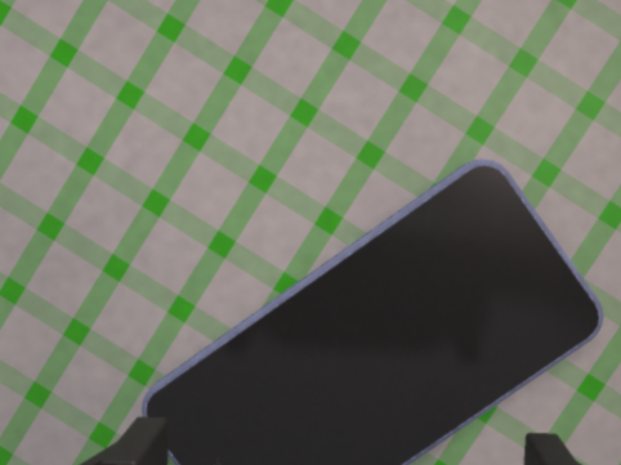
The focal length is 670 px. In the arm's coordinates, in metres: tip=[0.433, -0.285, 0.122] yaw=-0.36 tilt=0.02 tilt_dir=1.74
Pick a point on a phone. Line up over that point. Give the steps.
Phone: pixel (379, 351)
Where the gripper would land: (349, 383)
Gap right in the image ≈ 0.009 m
Gap up in the image ≈ 0.011 m
Image right, in the arm's axes = (cos(yaw), sin(yaw)) = (cos(-0.36), sin(-0.36)) = (0.936, -0.352)
Image up, in the arm's axes = (-sin(yaw), cos(yaw)) = (0.352, 0.936)
Move = gap right × image right + gap up × image up = 0.009 × (0.936, -0.352) + 0.011 × (0.352, 0.936) = (0.012, 0.007) m
Goal = tip + move = (0.433, -0.285) + (0.012, 0.007) = (0.445, -0.278) m
Distance to move = √(0.012² + 0.007²) = 0.014 m
Lined up before the move (within 0.02 m)? 0.014 < 0.02, so yes
